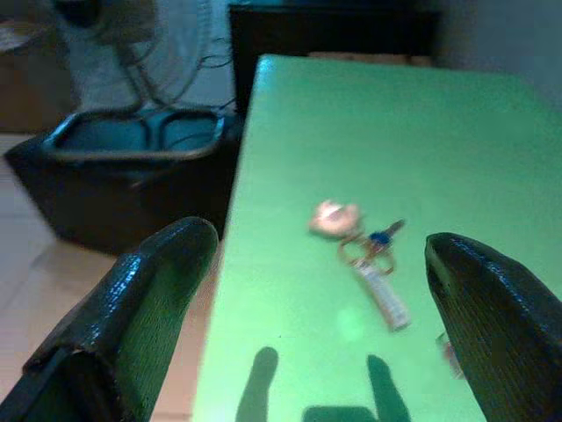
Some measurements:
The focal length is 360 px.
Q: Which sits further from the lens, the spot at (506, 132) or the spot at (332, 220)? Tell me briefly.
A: I'd go with the spot at (506, 132).
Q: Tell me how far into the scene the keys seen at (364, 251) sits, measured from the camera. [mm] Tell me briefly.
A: Maybe 307 mm.
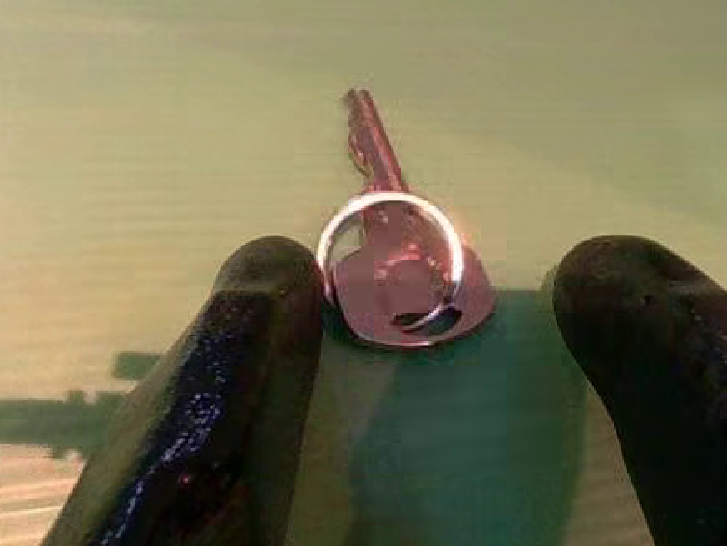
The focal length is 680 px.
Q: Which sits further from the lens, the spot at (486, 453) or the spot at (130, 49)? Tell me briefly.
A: I'd go with the spot at (130, 49).
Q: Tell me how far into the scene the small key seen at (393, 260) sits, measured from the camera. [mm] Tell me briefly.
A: Maybe 113 mm.
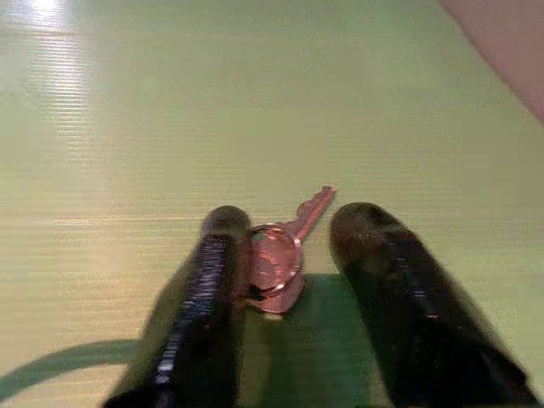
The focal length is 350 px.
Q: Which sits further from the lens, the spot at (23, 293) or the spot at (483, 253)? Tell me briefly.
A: I'd go with the spot at (483, 253).
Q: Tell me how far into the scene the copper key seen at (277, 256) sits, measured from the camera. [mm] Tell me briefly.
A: Maybe 106 mm.
